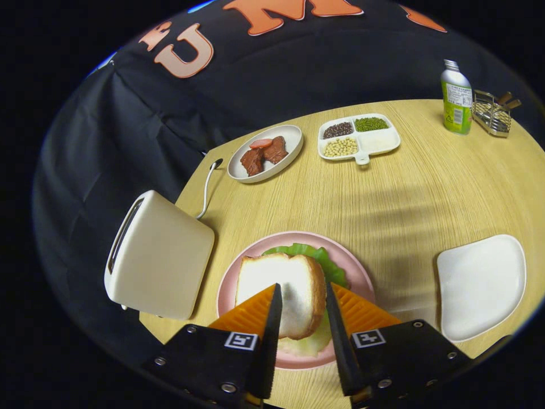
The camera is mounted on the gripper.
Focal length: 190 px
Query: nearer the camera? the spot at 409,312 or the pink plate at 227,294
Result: spot at 409,312
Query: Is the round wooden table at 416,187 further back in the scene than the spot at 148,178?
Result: No
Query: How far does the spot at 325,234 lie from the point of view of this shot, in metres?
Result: 0.249
